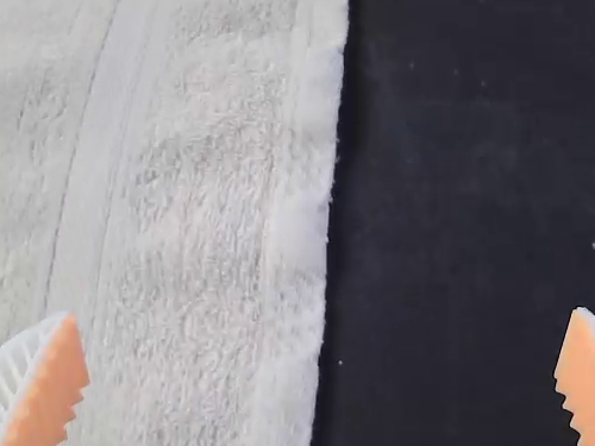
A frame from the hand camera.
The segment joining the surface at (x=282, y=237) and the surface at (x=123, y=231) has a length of 4.9cm.
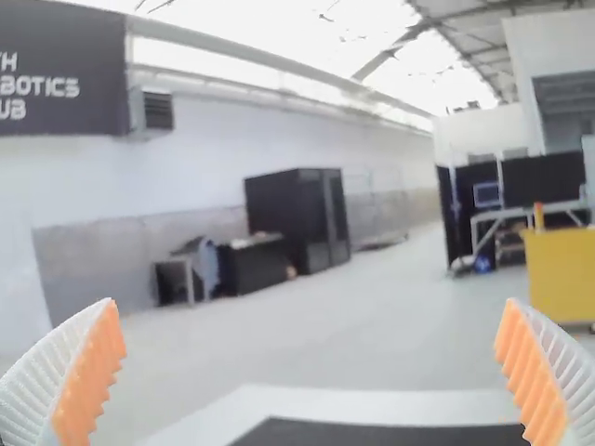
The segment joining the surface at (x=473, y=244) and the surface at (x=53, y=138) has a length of 567.9cm.
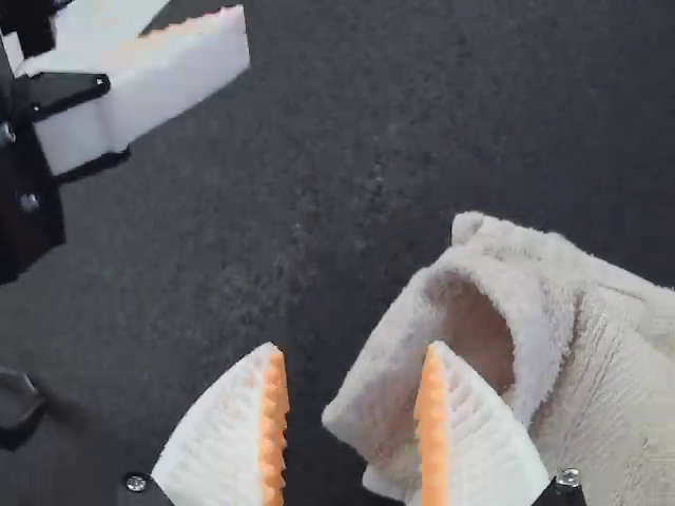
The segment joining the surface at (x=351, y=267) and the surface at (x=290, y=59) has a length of 13.8cm.
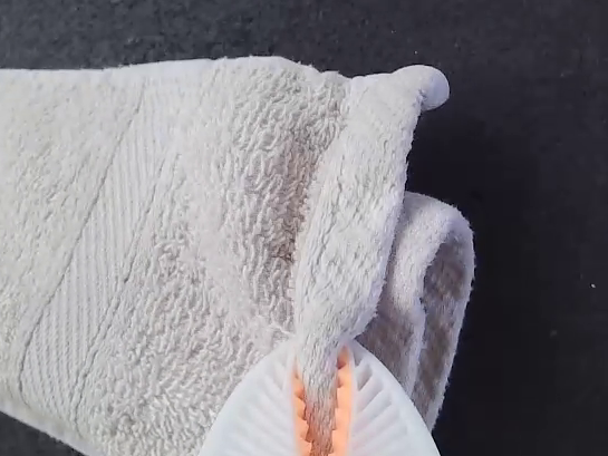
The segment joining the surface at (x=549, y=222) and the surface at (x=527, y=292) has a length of 1.7cm.
